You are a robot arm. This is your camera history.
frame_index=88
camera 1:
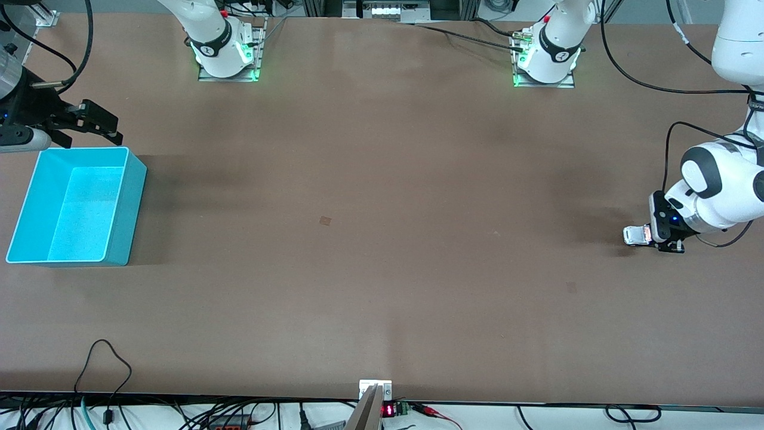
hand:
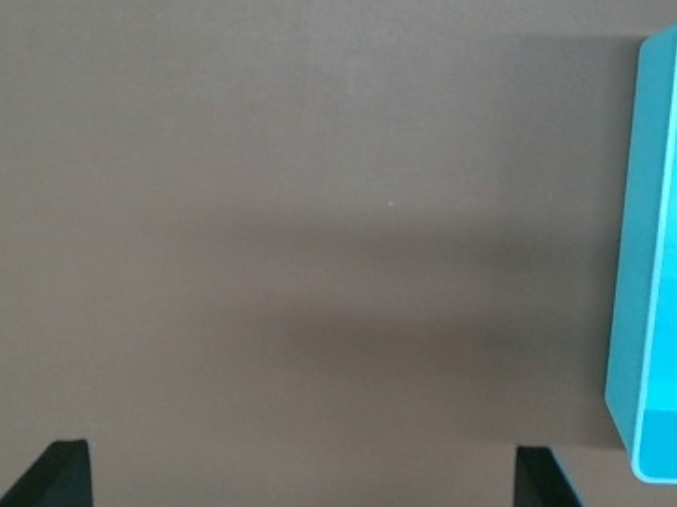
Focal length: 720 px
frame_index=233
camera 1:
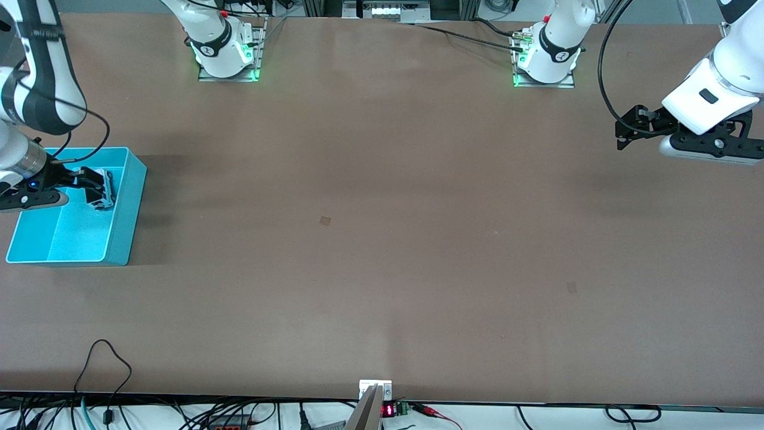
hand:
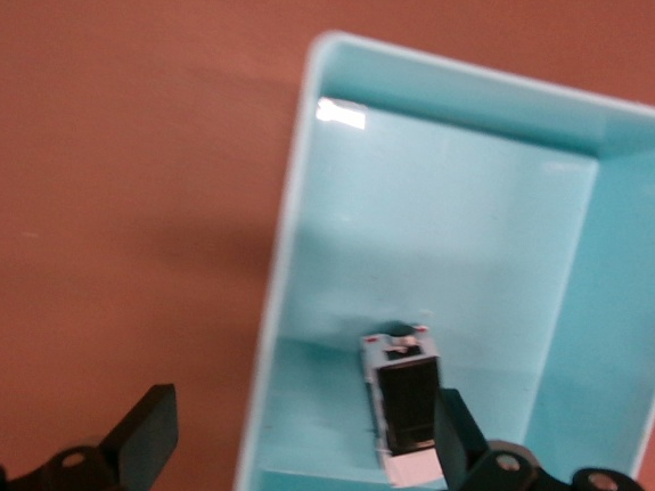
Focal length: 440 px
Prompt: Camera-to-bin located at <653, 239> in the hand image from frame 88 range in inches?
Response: Close to 18.7 inches.

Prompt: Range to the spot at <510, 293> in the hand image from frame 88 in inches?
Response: Depth: 22.9 inches.

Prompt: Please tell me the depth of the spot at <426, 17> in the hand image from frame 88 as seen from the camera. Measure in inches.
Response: Estimated at 21.2 inches.

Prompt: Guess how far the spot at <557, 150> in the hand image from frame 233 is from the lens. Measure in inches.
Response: 12.9 inches or so.

